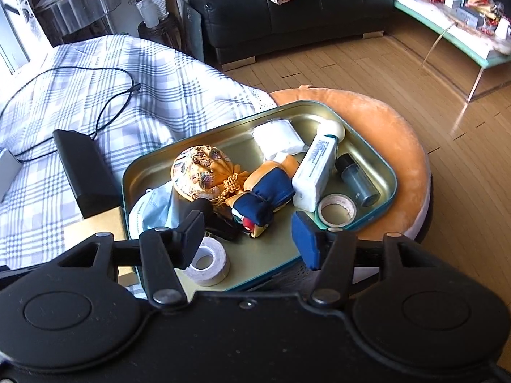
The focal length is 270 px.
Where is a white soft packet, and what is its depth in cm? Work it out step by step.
Location: (277, 134)
Endpoints: (258, 146), (297, 133)
Apparent size = sqrt((297 - 258)**2 + (146 - 133)**2) = 41 px
Actual size ~ 5.5 cm
Distance from the camera = focal length * actual size / apparent size = 270 * 5.5 / 41 = 36.2 cm
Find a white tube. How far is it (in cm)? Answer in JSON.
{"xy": [315, 171], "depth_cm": 27.9}
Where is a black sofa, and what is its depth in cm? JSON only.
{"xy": [281, 8], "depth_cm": 99.1}
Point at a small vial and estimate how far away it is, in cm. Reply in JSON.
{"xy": [358, 184], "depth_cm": 29.2}
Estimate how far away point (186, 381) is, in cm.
3.3
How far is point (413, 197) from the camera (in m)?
0.288
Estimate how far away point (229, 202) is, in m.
0.287
